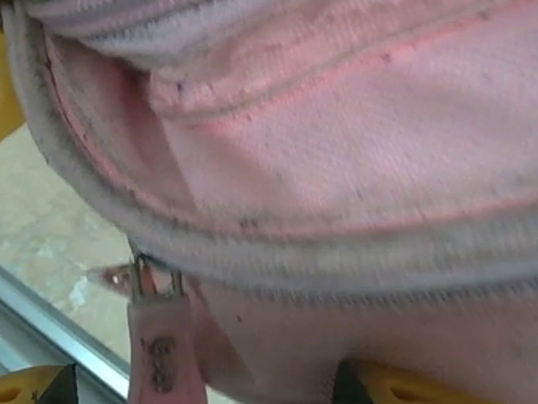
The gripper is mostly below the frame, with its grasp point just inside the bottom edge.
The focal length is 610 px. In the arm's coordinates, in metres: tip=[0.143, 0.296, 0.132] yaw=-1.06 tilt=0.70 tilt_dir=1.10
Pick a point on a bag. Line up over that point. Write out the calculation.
Bag: at (361, 60)
Spot straight below the gripper: (228, 380)
Gap right in the picture ≈ 0.028 m
Gap up in the picture ≈ 0.044 m
Picture right, in the arm's axes = (cos(yaw), sin(yaw)) = (cos(-1.06), sin(-1.06)) = (0.489, -0.872)
Picture up, in the arm's axes = (-sin(yaw), cos(yaw)) = (0.872, 0.489)
Move = gap right · picture right + gap up · picture up = 0.028 · (0.489, -0.872) + 0.044 · (0.872, 0.489) = (0.052, -0.003) m
Target = tip + move = (0.143, 0.296) + (0.052, -0.003) = (0.195, 0.293) m
Length of the move = √(0.052² + (-0.003)²) = 0.052 m
Already lined up (within 0.02 m)? 0.052 ≥ 0.02, so no
